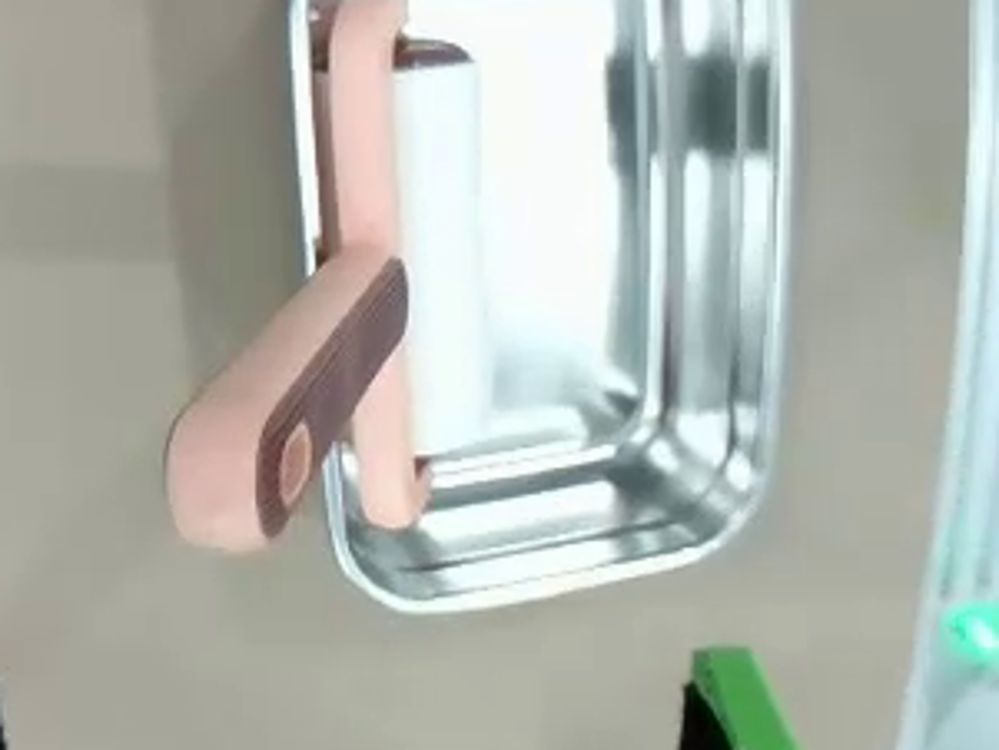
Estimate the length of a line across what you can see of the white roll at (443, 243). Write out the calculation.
Actual size ≈ 9.8 cm
Edges: (435, 65), (453, 450)
Size in the image = √((453 − 435)² + (450 − 65)²) = 385 px
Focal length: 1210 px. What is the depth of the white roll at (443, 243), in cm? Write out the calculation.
Distance from the camera = focal length × actual size / size in the image = 1210 × 9.8 / 385 = 30.8 cm
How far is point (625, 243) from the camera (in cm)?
35.5
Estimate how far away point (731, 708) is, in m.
0.115
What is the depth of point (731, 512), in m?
0.325
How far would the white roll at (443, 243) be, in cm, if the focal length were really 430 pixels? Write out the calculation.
Distance from the camera = focal length × actual size / size in the image = 430 × 9.8 / 385 = 10.9 cm
